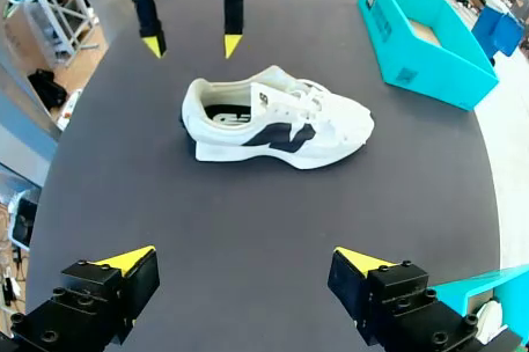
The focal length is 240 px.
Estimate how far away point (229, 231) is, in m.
0.33
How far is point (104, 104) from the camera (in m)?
0.41
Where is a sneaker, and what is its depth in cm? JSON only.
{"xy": [276, 116], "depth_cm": 29.3}
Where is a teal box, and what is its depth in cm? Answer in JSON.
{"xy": [426, 46], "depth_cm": 32.1}
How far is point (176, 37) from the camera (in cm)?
48.7
